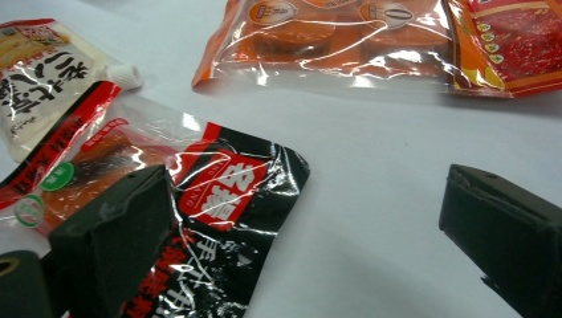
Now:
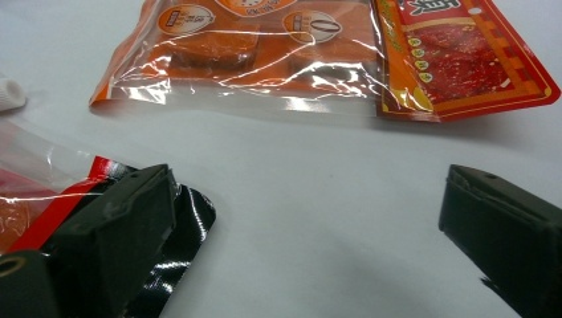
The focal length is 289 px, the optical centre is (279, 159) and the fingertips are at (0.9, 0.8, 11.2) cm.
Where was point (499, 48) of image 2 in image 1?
out of view
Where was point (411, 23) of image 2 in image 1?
[480, 10]
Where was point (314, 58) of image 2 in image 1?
[388, 43]
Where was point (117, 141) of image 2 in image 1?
[217, 114]
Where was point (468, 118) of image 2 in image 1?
[541, 94]
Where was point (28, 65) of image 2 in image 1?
[140, 55]
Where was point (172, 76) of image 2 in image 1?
[262, 60]
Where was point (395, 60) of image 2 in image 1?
[466, 43]
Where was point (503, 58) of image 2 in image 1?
out of view
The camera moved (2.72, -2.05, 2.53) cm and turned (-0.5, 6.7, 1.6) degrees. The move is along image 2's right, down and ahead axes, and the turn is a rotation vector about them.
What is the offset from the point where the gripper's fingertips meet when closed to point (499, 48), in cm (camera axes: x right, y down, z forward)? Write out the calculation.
Match in image 1: out of view, so can't triangulate
Depth ≈ 17.0 cm
Right of the camera ≈ 13.1 cm
Down from the camera ≈ -6.6 cm
From the fingertips = (right, down, depth) - fingertips = (13.1, -6.6, 17.0) - (0.9, 0.8, 11.2) = (12.2, -7.4, 5.8) cm
Would the fingertips close on that exact spot? no
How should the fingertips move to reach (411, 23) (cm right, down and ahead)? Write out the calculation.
Match in image 1: (480, 10)
Lens distortion: small, but the point shifts too little to triangulate reliably
Depth ≈ 20.3 cm
Right of the camera = (x - centre x) × depth / focal length = (411 - 279) × 20.3 / 289 = 9.3 cm
Down from the camera = (y - centre y) × depth / focal length = (23 - 159) × 20.3 / 289 = -9.6 cm
From the fingertips = (right, down, depth) - fingertips = (9.3, -9.6, 20.3) - (0.9, 0.8, 11.2) = (8.4, -10.4, 9.1) cm
Would the fingertips close on that exact spot? no
